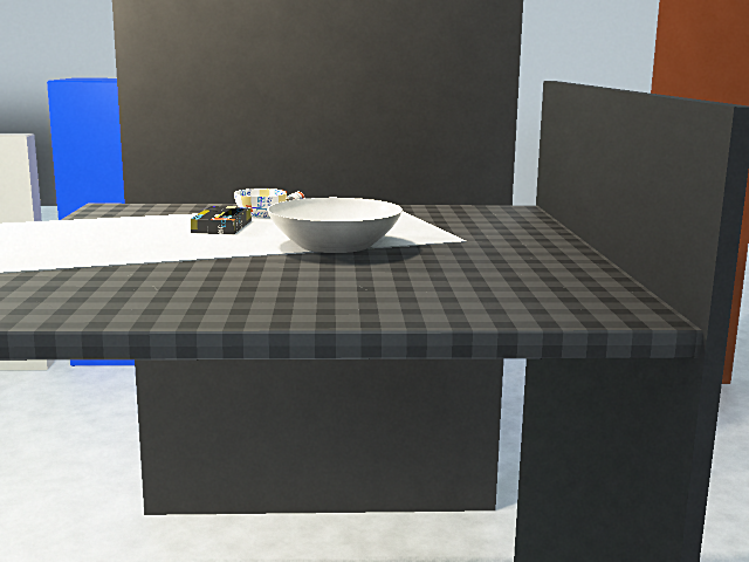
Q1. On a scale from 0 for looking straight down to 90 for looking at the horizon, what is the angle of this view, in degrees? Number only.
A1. 75

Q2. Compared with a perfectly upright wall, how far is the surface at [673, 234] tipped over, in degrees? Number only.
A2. 0

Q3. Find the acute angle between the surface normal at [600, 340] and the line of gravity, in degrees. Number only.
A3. 90

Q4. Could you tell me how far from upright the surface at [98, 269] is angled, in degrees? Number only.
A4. 88

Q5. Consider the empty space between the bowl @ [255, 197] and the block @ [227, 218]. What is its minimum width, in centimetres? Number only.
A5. 1.3

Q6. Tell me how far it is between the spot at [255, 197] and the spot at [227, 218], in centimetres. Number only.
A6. 10.7

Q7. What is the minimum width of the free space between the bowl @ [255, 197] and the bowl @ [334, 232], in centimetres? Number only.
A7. 12.0

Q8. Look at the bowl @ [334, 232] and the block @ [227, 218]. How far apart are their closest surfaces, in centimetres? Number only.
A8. 7.3

